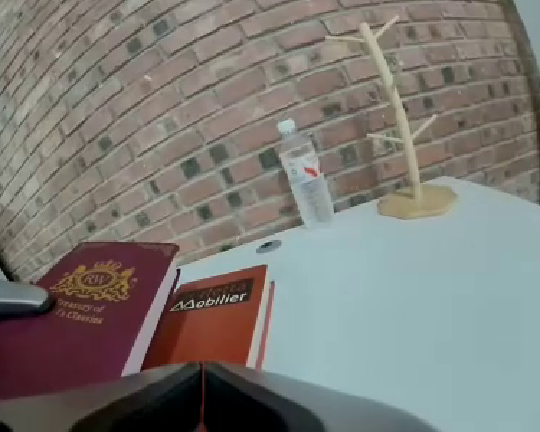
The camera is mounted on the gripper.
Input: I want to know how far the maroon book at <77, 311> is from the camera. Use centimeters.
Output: 13.0 cm
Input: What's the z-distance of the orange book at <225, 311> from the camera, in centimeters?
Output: 24.4 cm
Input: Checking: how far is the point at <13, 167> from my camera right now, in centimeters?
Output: 43.9 cm
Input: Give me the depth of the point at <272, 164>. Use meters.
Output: 0.528 m
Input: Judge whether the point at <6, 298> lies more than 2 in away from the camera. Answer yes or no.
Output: Yes
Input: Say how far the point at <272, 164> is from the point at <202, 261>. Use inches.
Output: 11.9 in
